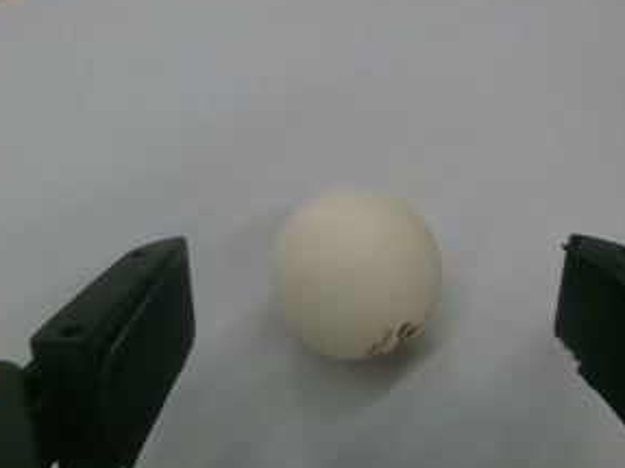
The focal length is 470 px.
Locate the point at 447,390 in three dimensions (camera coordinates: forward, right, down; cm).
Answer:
(11.8, 3.4, 4.0)

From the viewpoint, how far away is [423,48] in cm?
19.4

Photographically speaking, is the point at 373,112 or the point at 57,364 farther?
the point at 373,112

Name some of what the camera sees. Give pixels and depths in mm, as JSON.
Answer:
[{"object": "white ball", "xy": [356, 273], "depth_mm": 96}]

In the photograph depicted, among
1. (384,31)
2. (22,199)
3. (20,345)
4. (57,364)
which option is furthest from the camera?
(384,31)

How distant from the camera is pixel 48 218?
0.457 ft

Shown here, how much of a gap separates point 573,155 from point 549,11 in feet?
0.304

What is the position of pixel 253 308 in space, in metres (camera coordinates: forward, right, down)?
(0.128, -0.016, 0.020)

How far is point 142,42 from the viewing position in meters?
0.184

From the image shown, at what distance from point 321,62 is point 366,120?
3.5 cm

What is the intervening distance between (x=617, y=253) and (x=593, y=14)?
0.196 meters

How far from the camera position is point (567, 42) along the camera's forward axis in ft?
0.668

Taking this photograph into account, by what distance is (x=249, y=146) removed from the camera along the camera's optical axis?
0.159 metres

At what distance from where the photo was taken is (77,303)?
7.3 centimetres

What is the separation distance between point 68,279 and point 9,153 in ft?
0.173

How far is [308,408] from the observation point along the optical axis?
0.114 meters

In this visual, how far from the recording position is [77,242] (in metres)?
0.136

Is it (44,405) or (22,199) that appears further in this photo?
(22,199)
